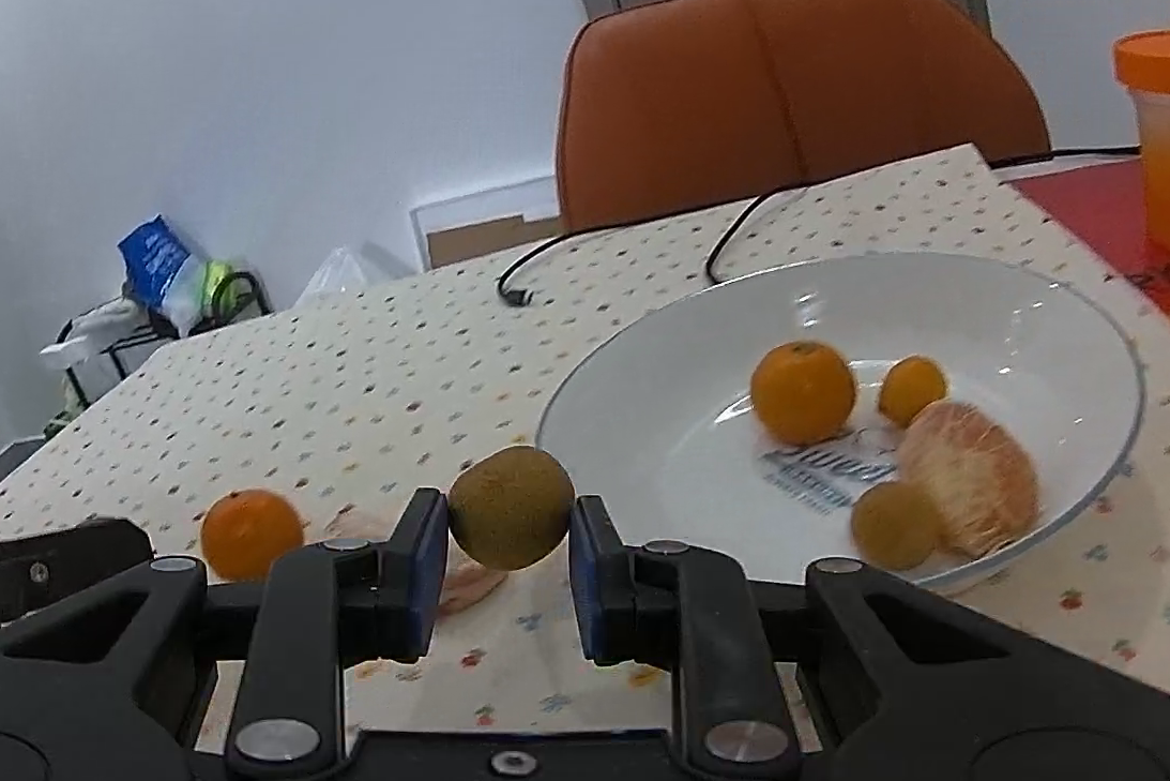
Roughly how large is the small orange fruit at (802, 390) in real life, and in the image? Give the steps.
Physical span ≈ 3.7 cm
Opposite edges: (784, 345), (822, 440)
Span in pixels = sqrt((822 - 784)^2 + (440 - 345)^2) = 102 px
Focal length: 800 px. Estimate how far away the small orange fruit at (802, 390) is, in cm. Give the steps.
Distance = focal length * physical span / span in pixels = 800 * 3.7 / 102 = 29.0 cm
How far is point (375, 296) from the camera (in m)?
0.624
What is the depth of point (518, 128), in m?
1.787
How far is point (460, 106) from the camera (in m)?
1.789
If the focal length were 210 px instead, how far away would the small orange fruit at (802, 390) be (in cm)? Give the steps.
Distance = focal length * physical span / span in pixels = 210 * 3.7 / 102 = 7.6 cm
